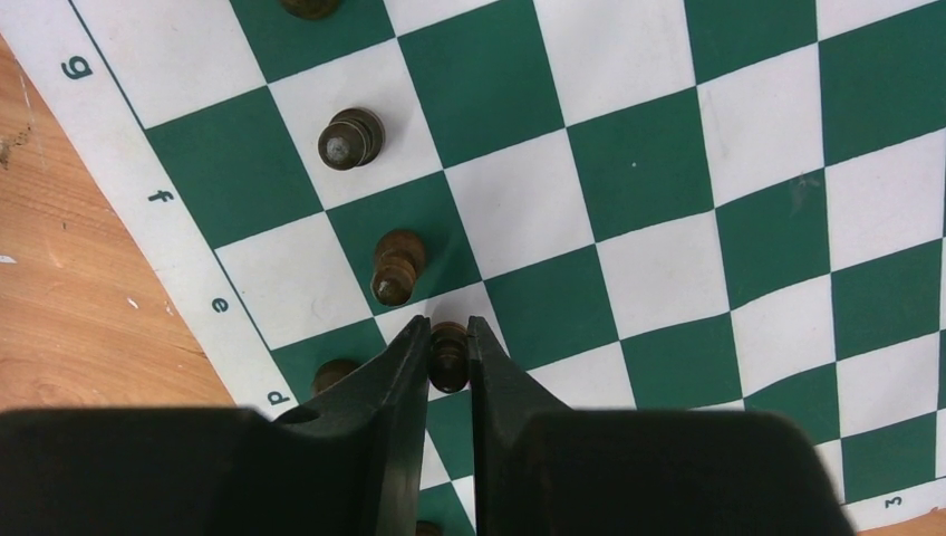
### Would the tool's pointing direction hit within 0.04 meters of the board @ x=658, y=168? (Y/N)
N

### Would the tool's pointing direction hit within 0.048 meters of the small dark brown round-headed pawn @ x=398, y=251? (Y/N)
Y

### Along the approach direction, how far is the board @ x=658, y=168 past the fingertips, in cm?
3.4

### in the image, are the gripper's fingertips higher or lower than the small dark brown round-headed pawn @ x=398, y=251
lower

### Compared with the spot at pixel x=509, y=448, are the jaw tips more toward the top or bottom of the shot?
top

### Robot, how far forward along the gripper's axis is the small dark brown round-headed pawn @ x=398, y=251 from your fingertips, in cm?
1.1

